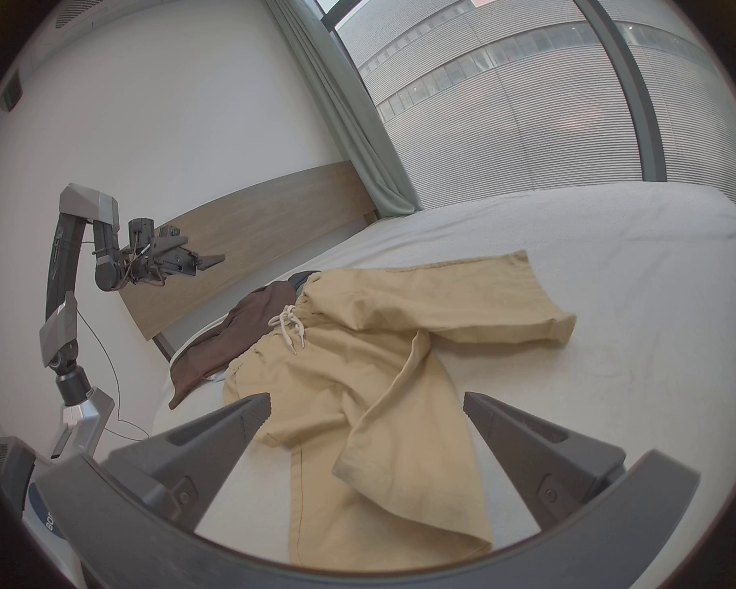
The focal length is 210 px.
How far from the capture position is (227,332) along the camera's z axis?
0.442m

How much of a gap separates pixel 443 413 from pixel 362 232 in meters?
1.096

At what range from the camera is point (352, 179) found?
4.109 ft

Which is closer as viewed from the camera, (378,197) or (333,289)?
(333,289)

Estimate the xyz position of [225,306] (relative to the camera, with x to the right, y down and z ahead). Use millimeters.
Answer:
(-657, 56, 846)

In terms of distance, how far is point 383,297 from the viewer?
0.259m

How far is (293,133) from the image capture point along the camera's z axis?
1021 mm

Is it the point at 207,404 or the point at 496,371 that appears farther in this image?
the point at 207,404

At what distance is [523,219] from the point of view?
0.457 metres

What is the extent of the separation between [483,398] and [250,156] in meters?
1.310

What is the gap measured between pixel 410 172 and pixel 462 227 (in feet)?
2.638

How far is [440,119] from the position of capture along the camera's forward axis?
2.915 ft

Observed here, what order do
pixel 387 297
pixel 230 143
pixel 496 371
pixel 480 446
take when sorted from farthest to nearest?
pixel 230 143 > pixel 387 297 > pixel 496 371 > pixel 480 446

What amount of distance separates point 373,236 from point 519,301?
2.585ft

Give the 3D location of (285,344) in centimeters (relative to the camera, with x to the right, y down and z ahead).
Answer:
(-14.6, 8.9, 34.9)

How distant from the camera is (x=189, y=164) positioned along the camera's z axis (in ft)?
2.281

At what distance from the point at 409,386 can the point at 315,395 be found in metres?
0.111

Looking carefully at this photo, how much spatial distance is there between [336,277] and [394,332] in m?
0.231

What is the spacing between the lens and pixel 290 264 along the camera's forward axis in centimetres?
104.8

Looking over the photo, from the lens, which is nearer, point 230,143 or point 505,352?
point 505,352

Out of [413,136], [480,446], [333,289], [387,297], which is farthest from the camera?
[413,136]

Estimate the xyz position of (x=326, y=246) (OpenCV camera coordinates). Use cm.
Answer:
(-24.4, -28.1, 118.4)

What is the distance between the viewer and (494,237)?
422 millimetres
